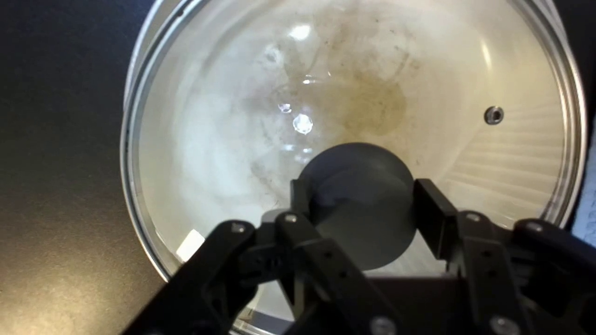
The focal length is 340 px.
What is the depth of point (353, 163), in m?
0.155
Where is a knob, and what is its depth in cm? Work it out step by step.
Location: (365, 224)
Endpoints: (315, 157), (411, 242)
Size in the image = sqrt((411 - 315)^2 + (242 - 157)^2) = 128 px
Physical size: about 5.9 cm
Distance = focal length * physical size / size in the image = 340 * 5.9 / 128 = 15.7 cm
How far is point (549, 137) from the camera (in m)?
0.191
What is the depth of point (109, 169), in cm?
28.1
